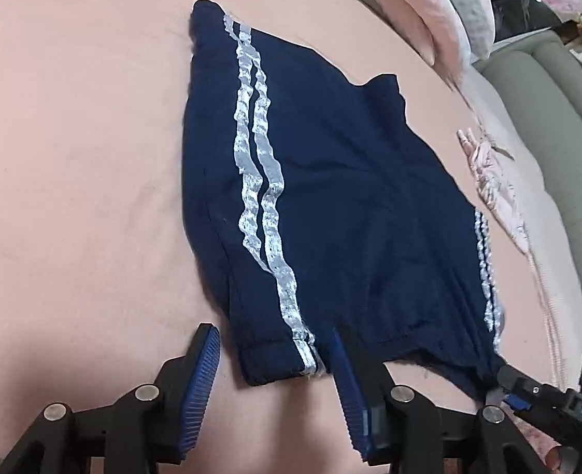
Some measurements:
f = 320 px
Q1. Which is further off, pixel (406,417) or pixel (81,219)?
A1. It would be pixel (81,219).

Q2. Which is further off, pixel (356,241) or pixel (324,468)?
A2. It would be pixel (356,241).

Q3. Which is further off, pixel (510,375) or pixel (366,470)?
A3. It would be pixel (510,375).

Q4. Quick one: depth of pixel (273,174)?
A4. Looks like 15.0 cm.

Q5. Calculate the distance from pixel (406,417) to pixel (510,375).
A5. That's roughly 22.4 cm.

